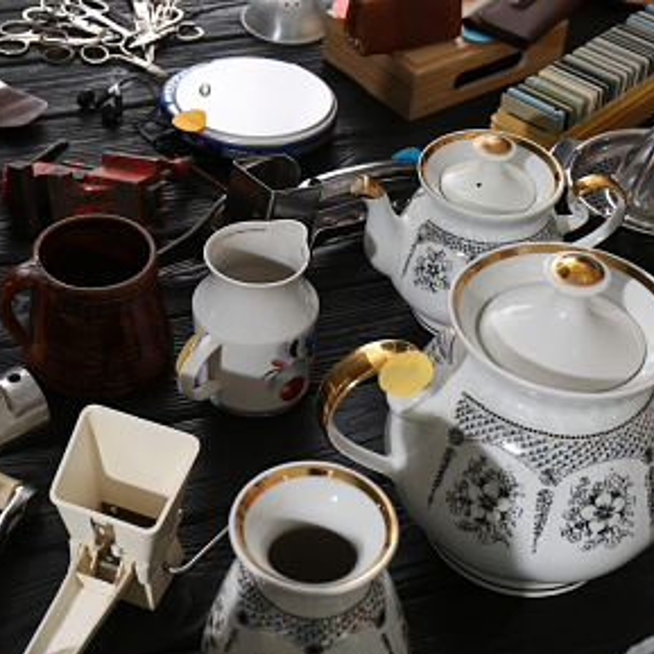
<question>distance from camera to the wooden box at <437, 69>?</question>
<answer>Roughly 135.8 cm.</answer>
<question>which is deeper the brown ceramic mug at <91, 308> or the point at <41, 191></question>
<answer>The point at <41, 191>.</answer>
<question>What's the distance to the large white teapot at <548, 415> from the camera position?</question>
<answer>Roughly 91.3 cm.</answer>
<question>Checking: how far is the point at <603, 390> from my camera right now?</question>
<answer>Roughly 92.0 cm.</answer>
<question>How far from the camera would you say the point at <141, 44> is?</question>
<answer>Roughly 144.2 cm.</answer>
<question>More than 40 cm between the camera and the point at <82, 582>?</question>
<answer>Yep.</answer>
